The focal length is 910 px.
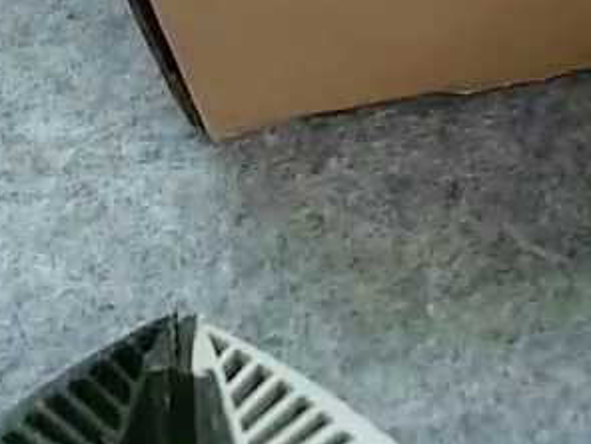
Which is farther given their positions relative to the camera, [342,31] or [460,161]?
[460,161]

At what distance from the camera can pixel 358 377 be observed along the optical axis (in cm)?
15.1

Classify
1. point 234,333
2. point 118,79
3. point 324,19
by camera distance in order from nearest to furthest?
point 324,19, point 234,333, point 118,79

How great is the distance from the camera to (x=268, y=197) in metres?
0.164

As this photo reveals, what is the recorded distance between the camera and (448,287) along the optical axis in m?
0.156

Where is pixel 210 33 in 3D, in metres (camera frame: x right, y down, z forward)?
(-0.013, -0.028, 0.132)

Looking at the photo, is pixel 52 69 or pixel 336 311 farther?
pixel 52 69

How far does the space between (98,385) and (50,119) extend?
0.258ft

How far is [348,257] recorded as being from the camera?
15.8cm

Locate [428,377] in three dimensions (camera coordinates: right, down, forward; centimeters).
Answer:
(2.1, 2.5, 15.1)

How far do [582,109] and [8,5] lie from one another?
0.379ft

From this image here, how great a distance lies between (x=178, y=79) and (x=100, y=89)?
0.116 ft

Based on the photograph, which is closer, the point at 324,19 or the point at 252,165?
the point at 324,19

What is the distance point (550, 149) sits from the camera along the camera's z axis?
163mm

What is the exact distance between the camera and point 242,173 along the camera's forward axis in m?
0.166

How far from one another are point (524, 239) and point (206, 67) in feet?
0.201

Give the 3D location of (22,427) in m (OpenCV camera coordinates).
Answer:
(-0.030, 0.023, 0.099)

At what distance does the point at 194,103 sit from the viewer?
152 millimetres

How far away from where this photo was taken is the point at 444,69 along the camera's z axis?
0.512 ft

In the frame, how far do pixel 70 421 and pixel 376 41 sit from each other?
0.075 meters

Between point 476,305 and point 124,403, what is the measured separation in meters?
0.067

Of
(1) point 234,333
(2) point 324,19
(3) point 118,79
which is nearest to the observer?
(2) point 324,19

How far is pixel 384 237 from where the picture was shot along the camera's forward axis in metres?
0.159
